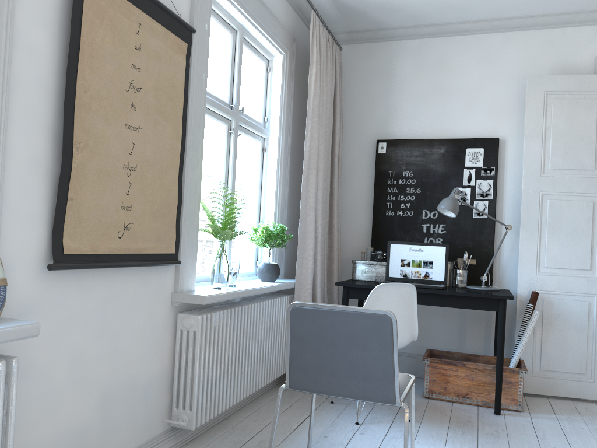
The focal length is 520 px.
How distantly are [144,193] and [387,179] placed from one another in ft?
8.17

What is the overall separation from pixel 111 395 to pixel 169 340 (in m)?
0.43

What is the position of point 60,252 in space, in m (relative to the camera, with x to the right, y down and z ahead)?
(-0.82, 0.06, 1.77)

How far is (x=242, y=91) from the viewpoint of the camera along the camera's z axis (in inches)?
133

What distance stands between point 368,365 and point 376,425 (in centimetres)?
121

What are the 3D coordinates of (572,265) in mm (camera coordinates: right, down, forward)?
(1971, 231, 3714)

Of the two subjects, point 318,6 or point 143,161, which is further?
point 318,6

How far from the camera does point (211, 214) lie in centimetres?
279

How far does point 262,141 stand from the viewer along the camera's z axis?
3649 millimetres

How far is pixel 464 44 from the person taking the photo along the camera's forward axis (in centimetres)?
413

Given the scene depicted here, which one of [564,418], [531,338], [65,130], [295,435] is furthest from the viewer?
[531,338]

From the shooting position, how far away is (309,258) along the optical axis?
12.0 feet

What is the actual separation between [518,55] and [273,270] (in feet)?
8.36

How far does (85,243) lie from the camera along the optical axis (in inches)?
74.1

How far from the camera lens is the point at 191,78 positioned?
2.51 metres

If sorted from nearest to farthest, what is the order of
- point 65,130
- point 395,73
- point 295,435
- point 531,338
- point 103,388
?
point 65,130
point 103,388
point 295,435
point 531,338
point 395,73

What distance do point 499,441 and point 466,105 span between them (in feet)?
8.28

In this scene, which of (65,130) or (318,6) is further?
(318,6)

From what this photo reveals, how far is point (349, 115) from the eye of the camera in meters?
4.42

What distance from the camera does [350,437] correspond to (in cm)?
275

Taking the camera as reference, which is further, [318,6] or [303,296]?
[318,6]

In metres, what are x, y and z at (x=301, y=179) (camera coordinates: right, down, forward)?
(0.02, -0.43, 4.17)

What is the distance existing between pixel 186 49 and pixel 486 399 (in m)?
2.83
